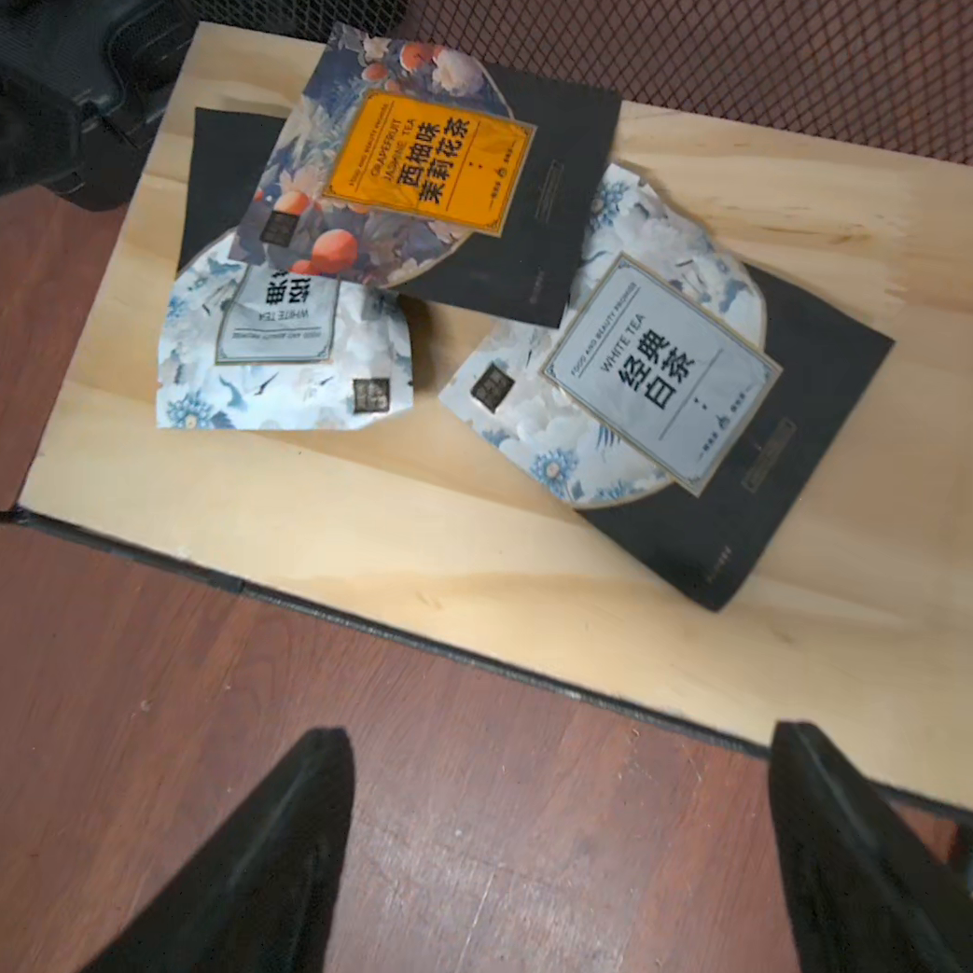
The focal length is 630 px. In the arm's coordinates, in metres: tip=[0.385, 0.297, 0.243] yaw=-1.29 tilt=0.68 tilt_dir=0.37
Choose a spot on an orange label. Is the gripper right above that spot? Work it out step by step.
Orange label: at (429, 159)
Where the gripper would land: (591, 685)
Error right in the picture: about -0.045 m
Error up in the picture: about 0.132 m
Picture right, in the arm's axes = (cos(yaw), sin(yaw)) = (cos(-1.29), sin(-1.29)) = (0.277, -0.961)
Picture up, in the arm's axes = (-sin(yaw), cos(yaw)) = (0.961, 0.277)
Move = error right * picture right + error up * picture up = -0.045 * (0.277, -0.961) + 0.132 * (0.961, 0.277) = (0.114, 0.080) m
New position = tip + move = (0.385, 0.297) + (0.114, 0.080) = (0.499, 0.377) m
Length of the move = sqrt(0.114^2 + 0.080^2) = 0.139 m
Lined up (within 0.02 m)? 0.139 >= 0.02, so no
